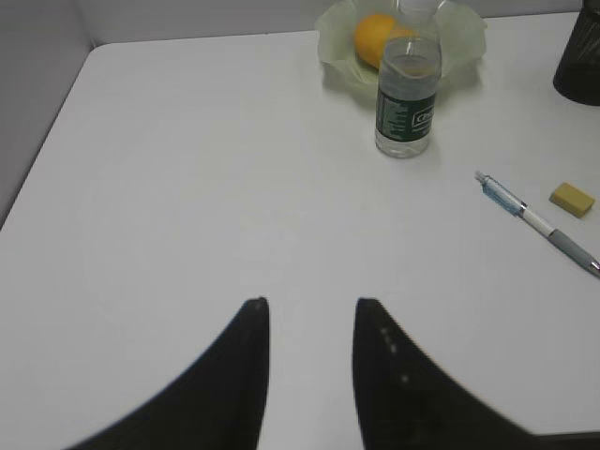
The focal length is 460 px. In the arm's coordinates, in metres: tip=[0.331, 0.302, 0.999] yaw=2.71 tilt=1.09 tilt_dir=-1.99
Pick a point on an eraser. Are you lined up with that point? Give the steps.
Eraser: pixel (572, 198)
Where the gripper would land if lowered vertically: below the picture
Error right in the picture: about 0.247 m
Error up in the picture: about 0.243 m
Picture right, in the arm's axes = (cos(yaw), sin(yaw)) = (cos(2.71), sin(2.71)) = (-0.908, 0.418)
Picture up, in the arm's axes = (-sin(yaw), cos(yaw)) = (-0.418, -0.908)
Move = error right * picture right + error up * picture up = 0.247 * (-0.908, 0.418) + 0.243 * (-0.418, -0.908) = (-0.326, -0.117) m
Target = tip + move = (0.331, 0.302) + (-0.326, -0.117) = (0.005, 0.185) m
Length of the move = sqrt((-0.326)^2 + (-0.117)^2) = 0.346 m
Lined up (within 0.02 m)? 0.346 >= 0.02, so no
